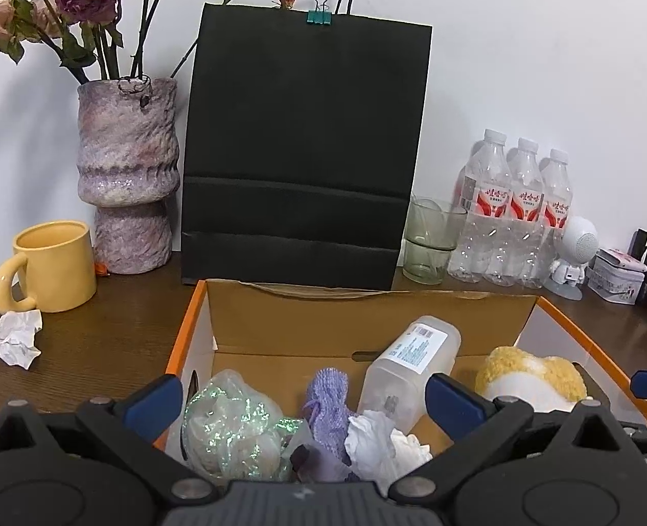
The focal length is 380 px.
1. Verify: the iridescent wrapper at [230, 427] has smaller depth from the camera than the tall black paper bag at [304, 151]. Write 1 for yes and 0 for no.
1
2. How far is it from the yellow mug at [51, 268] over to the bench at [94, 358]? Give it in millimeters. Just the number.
114
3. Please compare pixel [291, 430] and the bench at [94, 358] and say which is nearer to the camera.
pixel [291, 430]
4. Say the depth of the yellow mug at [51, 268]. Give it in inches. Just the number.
12.5
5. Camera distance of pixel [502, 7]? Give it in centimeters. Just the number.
42.9
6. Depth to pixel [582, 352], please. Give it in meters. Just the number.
0.276
